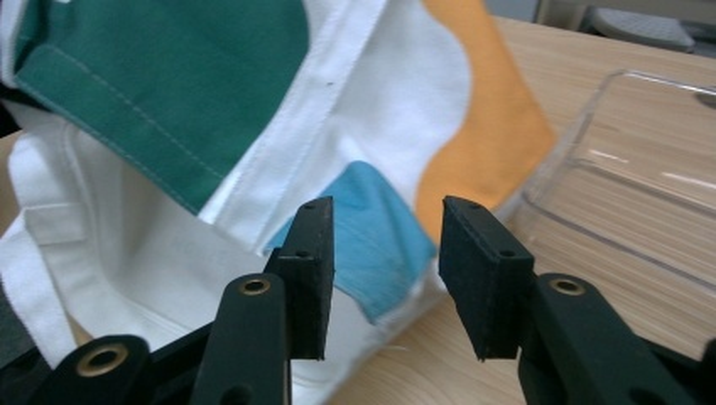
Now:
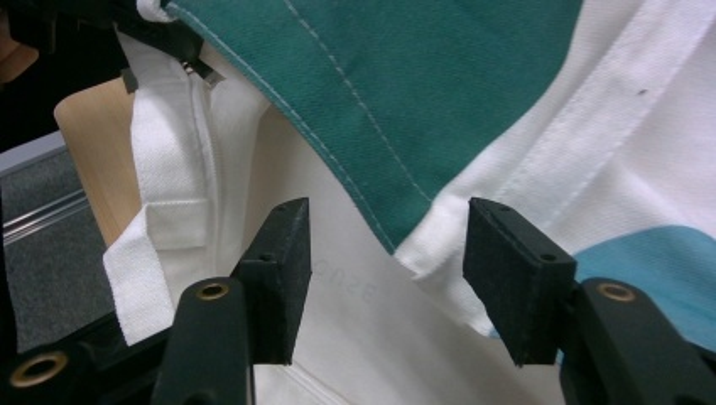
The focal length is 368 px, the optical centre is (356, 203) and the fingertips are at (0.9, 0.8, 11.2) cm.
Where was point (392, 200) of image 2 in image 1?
[189, 180]
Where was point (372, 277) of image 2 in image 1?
[222, 245]
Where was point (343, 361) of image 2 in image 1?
[204, 309]
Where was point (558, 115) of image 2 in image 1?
[281, 106]
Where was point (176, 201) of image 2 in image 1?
[51, 205]
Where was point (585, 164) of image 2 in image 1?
[304, 134]
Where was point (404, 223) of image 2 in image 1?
[201, 194]
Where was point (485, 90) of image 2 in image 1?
[249, 98]
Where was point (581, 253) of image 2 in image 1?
[323, 192]
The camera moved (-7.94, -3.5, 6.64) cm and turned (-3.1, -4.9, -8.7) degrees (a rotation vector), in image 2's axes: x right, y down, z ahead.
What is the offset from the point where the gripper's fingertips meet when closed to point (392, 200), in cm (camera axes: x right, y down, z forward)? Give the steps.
Same point in image 1: (189, 180)
Lens distortion: small
With the camera's turn undone = (189, 180) rotated by (3.1, 4.9, 8.7) degrees = (231, 139)
Shift in x = 231 - 392 = -161 px
Pixels from centre = 231 - 356 = -125 px
Depth = (focal length × move right - pixels from centre × move ahead) / shift = (368 × (-7.94) - (-125) × 6.64) / (-161) = (-2921.92 - (-830)) / (-161) = -2091.92 / (-161) = 13.0 cm
Right of the camera = (x - centre x) × depth / focal length = (392 - 356) × 13.0 / 368 = 1.3 cm
Down from the camera = (y - centre y) × depth / focal length = (200 - 203) × 13.0 / 368 = -0.1 cm
From the fingertips = (right, down, depth) - fingertips = (1.3, -0.1, 13.0) - (0.9, 0.8, 11.2) = (0.4, -0.9, 1.8) cm
Between the fingers? no
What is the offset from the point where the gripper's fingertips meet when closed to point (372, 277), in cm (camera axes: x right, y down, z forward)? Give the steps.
Same point in image 1: (222, 245)
Lens distortion: small
With the camera's turn undone = (222, 245) rotated by (3.1, 4.9, 8.7) degrees = (254, 206)
Shift in x = 254 - 372 = -118 px
Pixels from centre = 254 - 356 = -102 px
Depth = (focal length × move right - pixels from centre × move ahead) / shift = (368 × (-7.94) - (-102) × 6.64) / (-118) = (-2921.92 - (-677.28)) / (-118) = -2244.64 / (-118) = 19.0 cm
Right of the camera = (x - centre x) × depth / focal length = (372 - 356) × 19.0 / 368 = 0.8 cm
Down from the camera = (y - centre y) × depth / focal length = (277 - 203) × 19.0 / 368 = 3.8 cm
From the fingertips = (right, down, depth) - fingertips = (0.8, 3.8, 19.0) - (0.9, 0.8, 11.2) = (-0.1, 3.0, 7.8) cm
Between the fingers? no
